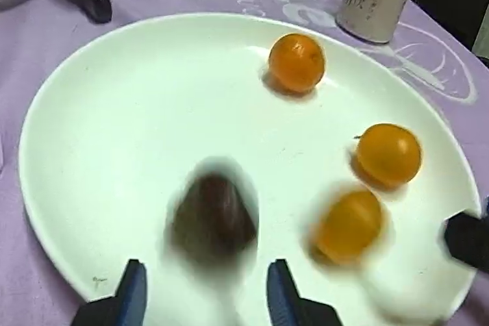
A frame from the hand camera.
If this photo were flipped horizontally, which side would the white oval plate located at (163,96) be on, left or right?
right
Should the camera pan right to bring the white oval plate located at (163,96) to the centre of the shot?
no
